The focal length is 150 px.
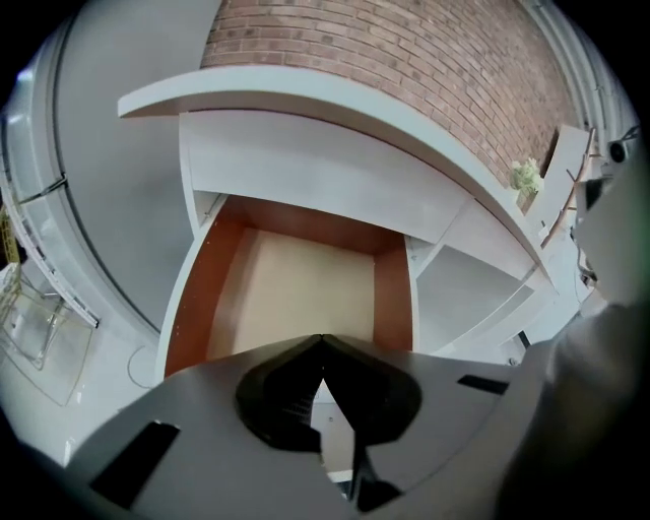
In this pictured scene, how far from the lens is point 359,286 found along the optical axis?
295mm

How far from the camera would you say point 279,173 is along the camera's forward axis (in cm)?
12.0

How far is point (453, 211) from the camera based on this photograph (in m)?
0.149

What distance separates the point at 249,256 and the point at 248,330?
0.131 meters

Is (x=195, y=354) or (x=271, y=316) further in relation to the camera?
(x=271, y=316)

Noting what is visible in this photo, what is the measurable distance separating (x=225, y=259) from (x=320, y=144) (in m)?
0.226

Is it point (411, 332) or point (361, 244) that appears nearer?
point (411, 332)

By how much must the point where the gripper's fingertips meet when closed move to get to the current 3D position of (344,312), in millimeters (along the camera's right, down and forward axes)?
(31, 42, 161)

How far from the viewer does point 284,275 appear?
27.2cm

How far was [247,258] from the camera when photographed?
26.7cm

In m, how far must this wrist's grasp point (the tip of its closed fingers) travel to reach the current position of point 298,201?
0.119

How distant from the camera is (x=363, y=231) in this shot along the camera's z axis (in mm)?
276

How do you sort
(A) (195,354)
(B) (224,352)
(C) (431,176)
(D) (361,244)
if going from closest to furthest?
(C) (431,176)
(A) (195,354)
(B) (224,352)
(D) (361,244)

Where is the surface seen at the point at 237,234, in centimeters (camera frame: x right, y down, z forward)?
(-15.8, -4.8, 25.8)

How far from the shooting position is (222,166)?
109 millimetres

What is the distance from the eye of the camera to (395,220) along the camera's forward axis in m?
0.161

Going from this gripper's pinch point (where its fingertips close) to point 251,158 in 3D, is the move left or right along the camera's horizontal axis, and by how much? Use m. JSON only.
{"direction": "left", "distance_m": 0.069}

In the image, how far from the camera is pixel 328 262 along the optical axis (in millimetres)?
301

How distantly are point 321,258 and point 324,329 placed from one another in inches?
5.23

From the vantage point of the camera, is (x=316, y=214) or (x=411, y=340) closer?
(x=411, y=340)

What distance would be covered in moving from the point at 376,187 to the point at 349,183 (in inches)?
1.02

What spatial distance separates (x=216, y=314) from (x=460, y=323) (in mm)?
781

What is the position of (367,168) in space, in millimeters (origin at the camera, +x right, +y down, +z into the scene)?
(38, -80, 119)

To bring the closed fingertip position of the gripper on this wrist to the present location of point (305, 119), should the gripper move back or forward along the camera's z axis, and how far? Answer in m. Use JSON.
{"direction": "back", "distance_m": 0.021}

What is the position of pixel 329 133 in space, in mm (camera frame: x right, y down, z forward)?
(5, -97, 98)

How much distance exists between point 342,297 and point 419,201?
20.3cm

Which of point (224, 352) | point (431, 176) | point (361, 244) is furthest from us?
point (361, 244)
